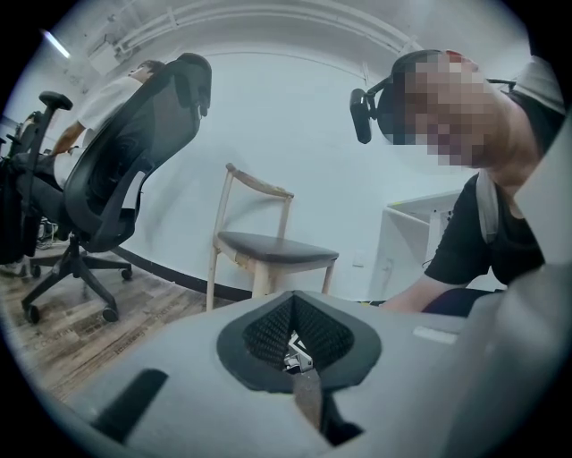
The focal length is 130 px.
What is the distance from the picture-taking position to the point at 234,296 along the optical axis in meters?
0.711

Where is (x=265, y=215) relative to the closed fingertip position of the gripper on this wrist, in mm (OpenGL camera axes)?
(-133, 126, -634)

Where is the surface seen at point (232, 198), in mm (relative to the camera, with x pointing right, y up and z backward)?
(-316, 171, -727)

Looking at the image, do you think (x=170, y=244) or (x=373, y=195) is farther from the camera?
(x=373, y=195)

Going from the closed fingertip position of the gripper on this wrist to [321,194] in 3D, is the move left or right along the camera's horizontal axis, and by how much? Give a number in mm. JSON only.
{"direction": "right", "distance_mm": 188}

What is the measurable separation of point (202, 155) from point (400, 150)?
1524 mm

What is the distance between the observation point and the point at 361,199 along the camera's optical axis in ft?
2.632

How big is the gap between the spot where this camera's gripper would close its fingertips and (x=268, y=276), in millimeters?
174

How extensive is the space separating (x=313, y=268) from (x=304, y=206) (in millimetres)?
461

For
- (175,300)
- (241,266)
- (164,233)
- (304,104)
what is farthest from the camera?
(304,104)

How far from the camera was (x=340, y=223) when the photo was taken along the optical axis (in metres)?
0.784

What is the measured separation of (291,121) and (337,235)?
81.3cm

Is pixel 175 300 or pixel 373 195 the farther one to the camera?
pixel 373 195

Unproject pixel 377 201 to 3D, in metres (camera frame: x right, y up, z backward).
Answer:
(0.610, 0.181, -0.815)

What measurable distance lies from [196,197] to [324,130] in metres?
0.940

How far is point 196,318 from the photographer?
61 mm

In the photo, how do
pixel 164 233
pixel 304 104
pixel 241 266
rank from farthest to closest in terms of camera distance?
pixel 304 104
pixel 164 233
pixel 241 266

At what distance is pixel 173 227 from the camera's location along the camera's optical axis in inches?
26.96

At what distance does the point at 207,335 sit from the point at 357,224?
88.7cm

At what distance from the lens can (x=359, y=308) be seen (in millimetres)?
77

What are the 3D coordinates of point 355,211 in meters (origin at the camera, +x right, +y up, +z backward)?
(0.422, 0.105, -0.796)

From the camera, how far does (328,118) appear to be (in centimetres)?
79.4

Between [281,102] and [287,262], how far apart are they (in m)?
1.098

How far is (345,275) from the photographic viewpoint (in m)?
0.783

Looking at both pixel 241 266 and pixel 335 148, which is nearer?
pixel 241 266

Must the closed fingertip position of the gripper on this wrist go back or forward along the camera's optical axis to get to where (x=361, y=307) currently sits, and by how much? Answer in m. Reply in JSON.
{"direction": "back", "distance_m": 0.032}

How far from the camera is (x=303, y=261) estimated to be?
308 mm
